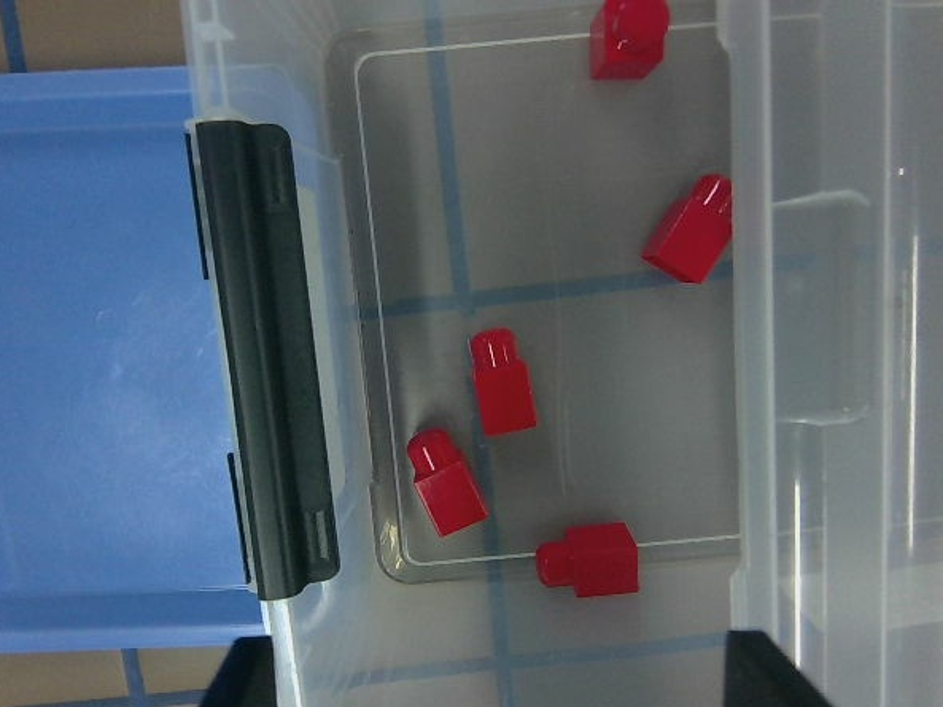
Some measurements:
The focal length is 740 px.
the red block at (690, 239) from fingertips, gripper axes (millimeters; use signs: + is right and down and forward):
[+121, -108, +251]
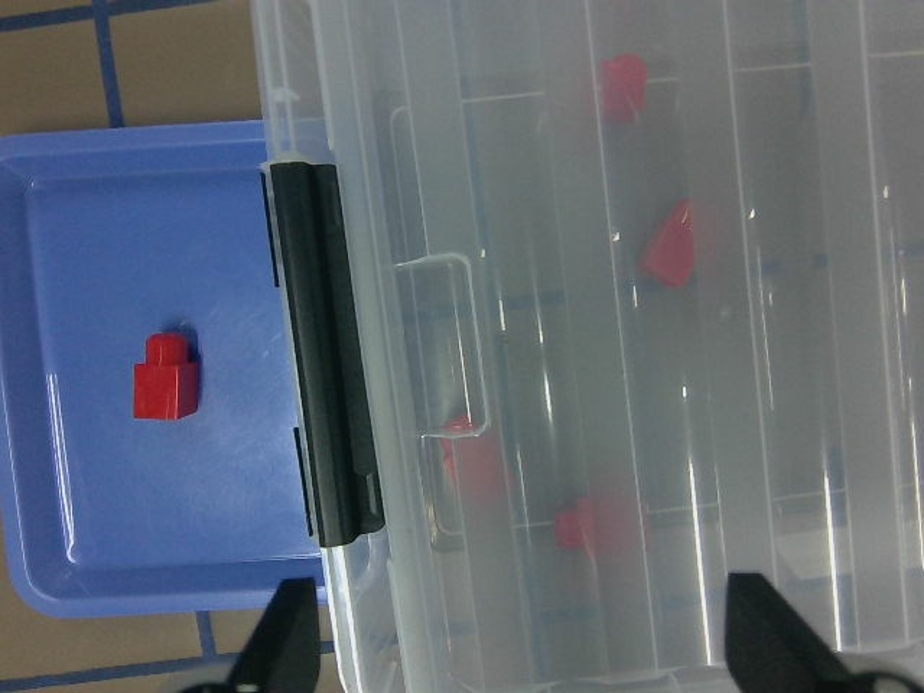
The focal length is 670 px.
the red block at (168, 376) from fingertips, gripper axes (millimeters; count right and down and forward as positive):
[-215, -6, +290]
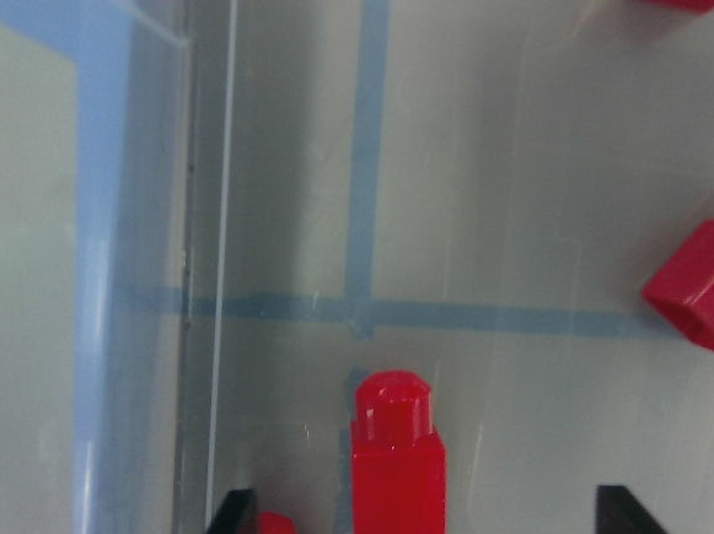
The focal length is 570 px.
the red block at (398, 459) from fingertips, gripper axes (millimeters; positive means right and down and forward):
[-6, -3, +22]
